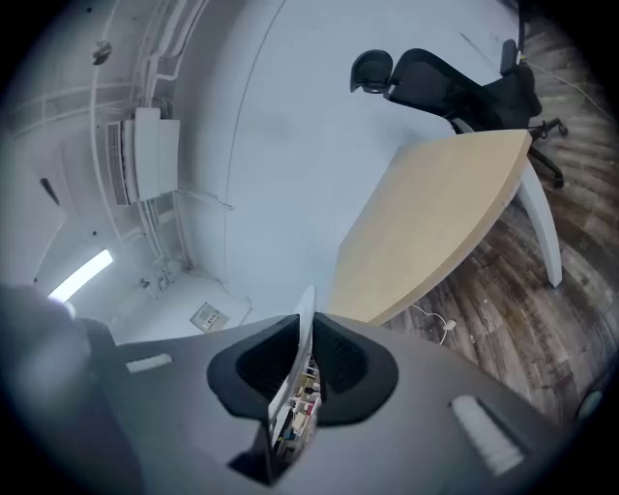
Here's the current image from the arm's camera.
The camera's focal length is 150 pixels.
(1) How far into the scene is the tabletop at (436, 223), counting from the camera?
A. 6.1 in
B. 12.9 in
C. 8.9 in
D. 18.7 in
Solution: B
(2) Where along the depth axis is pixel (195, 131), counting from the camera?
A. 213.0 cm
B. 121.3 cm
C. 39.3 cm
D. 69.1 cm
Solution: B
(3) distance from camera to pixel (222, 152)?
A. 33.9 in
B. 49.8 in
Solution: B
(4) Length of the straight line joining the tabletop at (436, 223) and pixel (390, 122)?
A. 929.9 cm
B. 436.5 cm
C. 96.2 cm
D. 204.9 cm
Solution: C
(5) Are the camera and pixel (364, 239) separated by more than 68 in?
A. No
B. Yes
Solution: A
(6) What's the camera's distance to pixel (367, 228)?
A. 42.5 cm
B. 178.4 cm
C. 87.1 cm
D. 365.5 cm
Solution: C
